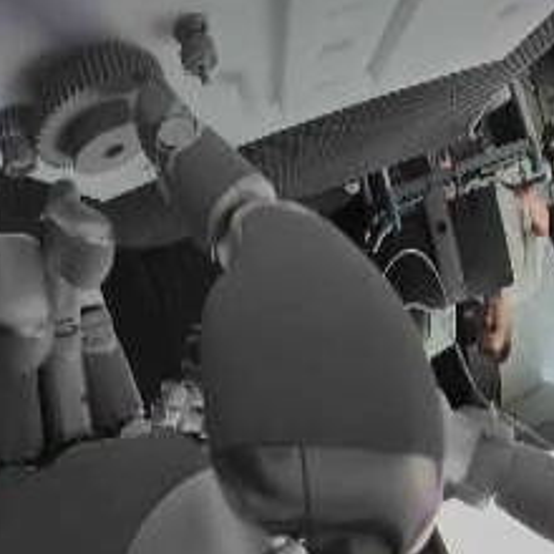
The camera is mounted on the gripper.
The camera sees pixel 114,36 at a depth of 9.8 cm.
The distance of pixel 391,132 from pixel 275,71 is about 28.6 cm.
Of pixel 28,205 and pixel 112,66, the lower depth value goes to pixel 112,66.
